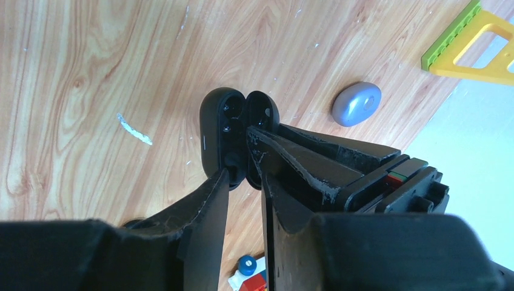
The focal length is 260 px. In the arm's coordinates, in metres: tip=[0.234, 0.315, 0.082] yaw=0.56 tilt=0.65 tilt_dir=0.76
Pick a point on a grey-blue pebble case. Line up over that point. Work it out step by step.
Grey-blue pebble case: at (356, 104)
Spot straight below the gripper: (226, 156)
Gap right in the picture ≈ 0.168 m
Gap up in the picture ≈ -0.044 m, after correcting for the viewing angle (in raw pixels, the point is above the landing spot)
Picture right, in the arm's axes = (cos(yaw), sin(yaw)) = (cos(0.56), sin(0.56)) = (0.847, 0.531)
Picture up, in the arm's axes = (-sin(yaw), cos(yaw)) = (-0.531, 0.847)
Move = gap right * picture right + gap up * picture up = 0.168 * (0.847, 0.531) + (-0.044) * (-0.531, 0.847) = (0.166, 0.052) m
Goal = tip + move = (0.234, 0.315) + (0.166, 0.052) = (0.400, 0.367) m
Length of the move = sqrt(0.166^2 + 0.052^2) = 0.174 m
Lined up before moving (within 0.02 m)? 0.174 >= 0.02, so no
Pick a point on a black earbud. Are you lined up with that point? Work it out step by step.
Black earbud: at (233, 163)
Spot straight below the gripper: (226, 156)
Gap right in the picture ≈ 0.003 m
Gap up in the picture ≈ -0.005 m
Picture right, in the arm's axes = (cos(yaw), sin(yaw)) = (cos(0.56), sin(0.56)) = (0.847, 0.531)
Picture up, in the arm's axes = (-sin(yaw), cos(yaw)) = (-0.531, 0.847)
Move = gap right * picture right + gap up * picture up = 0.003 * (0.847, 0.531) + (-0.005) * (-0.531, 0.847) = (0.005, -0.003) m
Goal = tip + move = (0.234, 0.315) + (0.005, -0.003) = (0.239, 0.312) m
Length of the move = sqrt(0.005^2 + (-0.003)^2) = 0.006 m
Lined up (within 0.02 m)? 0.006 < 0.02, so yes
